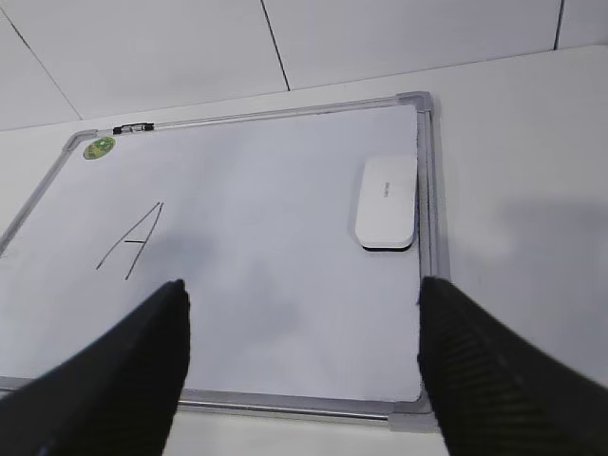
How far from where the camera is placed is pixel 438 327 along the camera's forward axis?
0.345 feet

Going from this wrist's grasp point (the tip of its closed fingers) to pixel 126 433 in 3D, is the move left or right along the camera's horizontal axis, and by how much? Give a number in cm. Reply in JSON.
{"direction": "left", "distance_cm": 3.0}

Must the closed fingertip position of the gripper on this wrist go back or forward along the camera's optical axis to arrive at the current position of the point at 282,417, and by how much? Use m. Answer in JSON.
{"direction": "forward", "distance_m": 0.294}

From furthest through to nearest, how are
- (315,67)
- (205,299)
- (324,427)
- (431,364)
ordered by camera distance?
1. (315,67)
2. (205,299)
3. (324,427)
4. (431,364)

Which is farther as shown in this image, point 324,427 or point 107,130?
point 107,130

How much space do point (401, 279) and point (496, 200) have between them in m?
0.146

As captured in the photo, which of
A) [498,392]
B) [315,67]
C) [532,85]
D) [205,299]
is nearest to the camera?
[498,392]

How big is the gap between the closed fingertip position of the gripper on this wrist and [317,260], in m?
0.397

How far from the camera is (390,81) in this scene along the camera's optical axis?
71.5 cm

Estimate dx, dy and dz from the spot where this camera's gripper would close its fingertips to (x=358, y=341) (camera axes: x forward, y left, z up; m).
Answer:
(0.322, -0.051, -0.099)

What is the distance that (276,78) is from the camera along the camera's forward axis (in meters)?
0.766

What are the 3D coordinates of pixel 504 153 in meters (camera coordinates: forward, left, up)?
(0.561, -0.238, 0.069)

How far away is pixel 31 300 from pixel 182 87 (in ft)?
1.346

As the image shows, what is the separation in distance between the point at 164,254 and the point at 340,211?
224mm

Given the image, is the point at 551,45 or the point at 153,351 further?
the point at 551,45

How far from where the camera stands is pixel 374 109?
674 mm

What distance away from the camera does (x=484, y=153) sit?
569 mm

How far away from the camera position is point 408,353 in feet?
1.393

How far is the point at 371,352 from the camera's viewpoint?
0.433m

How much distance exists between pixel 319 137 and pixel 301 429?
0.390 m

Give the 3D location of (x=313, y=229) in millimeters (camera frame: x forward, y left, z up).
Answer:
(549, -9, -22)

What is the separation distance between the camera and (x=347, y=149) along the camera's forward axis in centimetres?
63.1

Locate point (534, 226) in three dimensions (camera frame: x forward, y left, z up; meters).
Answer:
(0.486, -0.236, -0.016)

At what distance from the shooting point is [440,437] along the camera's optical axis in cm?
37.9

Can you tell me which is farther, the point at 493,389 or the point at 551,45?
the point at 551,45

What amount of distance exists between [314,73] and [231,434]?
542 mm

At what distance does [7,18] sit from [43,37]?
2.21 inches
